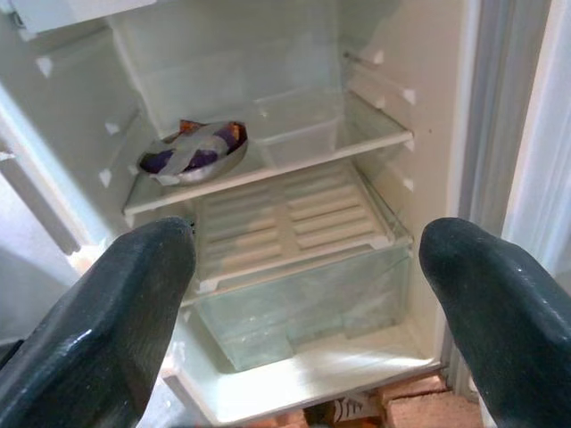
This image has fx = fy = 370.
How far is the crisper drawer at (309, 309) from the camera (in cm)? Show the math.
Real size ≈ 35.1 cm
Opposite edges: (213, 336), (406, 283)
Apparent size = √((406 − 213)² + (336 − 283)²) = 200 px
Depth = focal length × real size ÷ apparent size = 370 × 35.1 ÷ 200 = 64.9 cm
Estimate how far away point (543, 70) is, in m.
0.27
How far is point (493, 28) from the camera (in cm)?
29.0
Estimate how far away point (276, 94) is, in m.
0.67
